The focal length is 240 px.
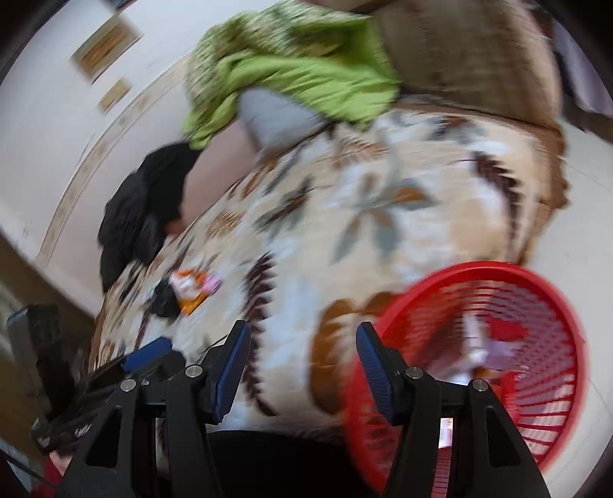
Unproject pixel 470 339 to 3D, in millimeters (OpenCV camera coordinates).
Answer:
(167, 75, 181)

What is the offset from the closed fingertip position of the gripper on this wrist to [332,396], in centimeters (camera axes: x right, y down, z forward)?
(2.9, 9.4, 7.7)

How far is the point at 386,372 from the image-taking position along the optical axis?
78mm

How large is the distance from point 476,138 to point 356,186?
22.9cm

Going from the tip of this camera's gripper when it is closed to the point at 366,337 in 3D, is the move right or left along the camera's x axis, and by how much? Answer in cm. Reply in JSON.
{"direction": "right", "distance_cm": 3.0}

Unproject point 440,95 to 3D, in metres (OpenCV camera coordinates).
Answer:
(0.325, -0.397, 0.370)

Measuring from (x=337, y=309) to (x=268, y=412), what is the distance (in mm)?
139

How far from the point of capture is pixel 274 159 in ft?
2.173

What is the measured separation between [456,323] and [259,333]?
0.724ft

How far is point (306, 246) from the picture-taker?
0.320 meters

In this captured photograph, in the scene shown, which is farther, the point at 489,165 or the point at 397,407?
the point at 489,165

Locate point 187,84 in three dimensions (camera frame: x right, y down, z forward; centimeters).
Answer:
(-40.9, -64.5, 58.1)

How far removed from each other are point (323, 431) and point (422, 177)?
0.330m

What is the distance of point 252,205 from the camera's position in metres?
0.503

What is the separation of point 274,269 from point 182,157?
704 millimetres

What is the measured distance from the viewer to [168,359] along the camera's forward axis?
0.151 meters

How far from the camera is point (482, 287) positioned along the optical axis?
172mm

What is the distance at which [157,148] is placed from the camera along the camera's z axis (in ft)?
2.745

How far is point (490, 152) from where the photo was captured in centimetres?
23.2

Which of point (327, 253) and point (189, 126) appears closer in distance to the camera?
point (327, 253)

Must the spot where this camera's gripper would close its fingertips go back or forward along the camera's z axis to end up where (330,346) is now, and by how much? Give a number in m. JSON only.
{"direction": "forward", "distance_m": 0.095}

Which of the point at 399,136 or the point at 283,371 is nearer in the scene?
the point at 283,371

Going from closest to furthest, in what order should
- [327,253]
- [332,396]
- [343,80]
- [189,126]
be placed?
[332,396] < [327,253] < [343,80] < [189,126]

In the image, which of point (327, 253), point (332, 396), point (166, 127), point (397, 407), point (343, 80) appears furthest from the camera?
point (166, 127)

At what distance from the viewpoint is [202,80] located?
576 mm

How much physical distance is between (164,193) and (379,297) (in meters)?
0.835

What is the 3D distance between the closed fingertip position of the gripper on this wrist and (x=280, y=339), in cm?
13.4
